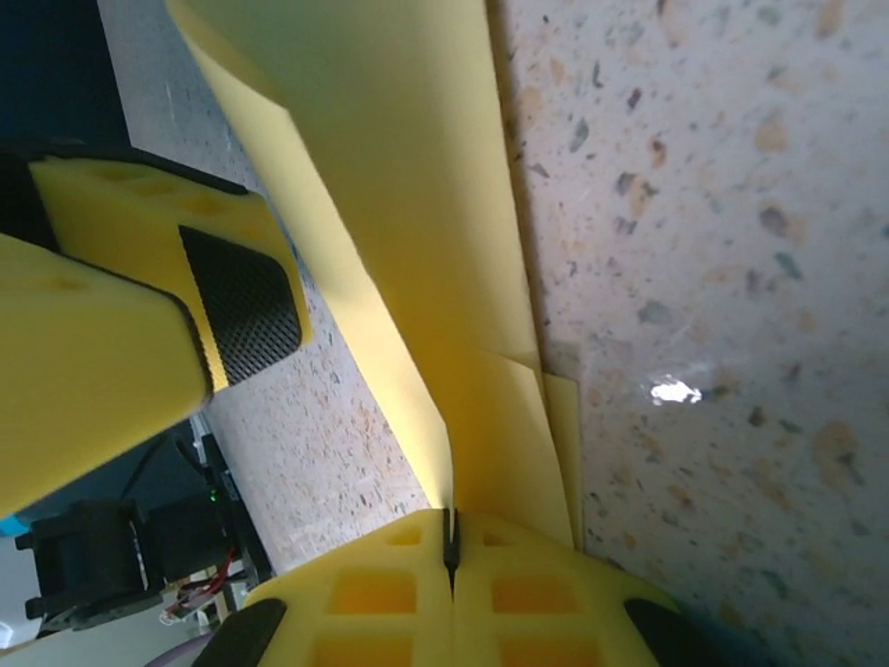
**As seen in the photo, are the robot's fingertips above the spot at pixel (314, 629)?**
Yes.

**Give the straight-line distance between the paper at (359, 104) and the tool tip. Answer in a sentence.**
From the end effector fingertips to the paper at (359, 104) it is 7.1 cm.

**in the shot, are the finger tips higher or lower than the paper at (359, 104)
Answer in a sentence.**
The finger tips are lower in the shot.

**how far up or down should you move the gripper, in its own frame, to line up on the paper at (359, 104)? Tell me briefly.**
It's 6.8 cm up in the gripper's frame.

